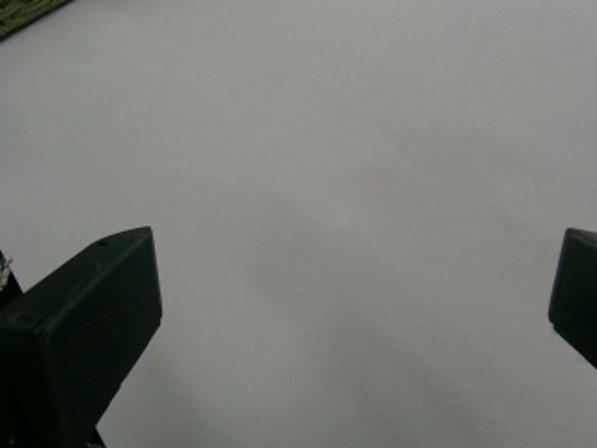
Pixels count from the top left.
Relative to the camera, the point at (506,75) sits at a depth of 9 inches.
Of the point at (527,135) and the point at (426,53), the lower depth value goes to the point at (527,135).
Looking at the point at (443,366) and the point at (551,185), the camera sits closer to the point at (443,366).
As the crow flies, the point at (551,185) to the point at (222,366) is 7 inches.
The picture puts the point at (222,366) at a depth of 7 inches.
The point at (245,273) appears at a camera distance of 8 inches.
The estimated distance from the point at (506,75) to the point at (443,366) is 7 inches.
Going straight from the point at (527,135) to the point at (426,53) covers 3 inches.
